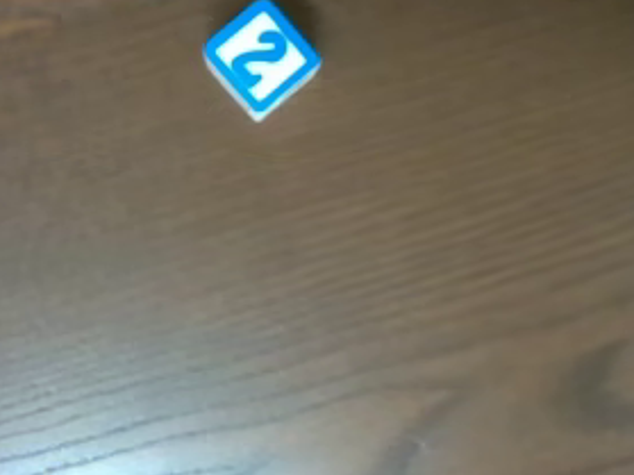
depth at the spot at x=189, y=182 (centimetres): 29
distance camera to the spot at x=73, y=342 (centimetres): 29
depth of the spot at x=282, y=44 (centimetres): 26
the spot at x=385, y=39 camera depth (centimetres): 29
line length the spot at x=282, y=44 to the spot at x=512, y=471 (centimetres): 20
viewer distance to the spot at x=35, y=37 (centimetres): 28
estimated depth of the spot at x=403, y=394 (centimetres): 30
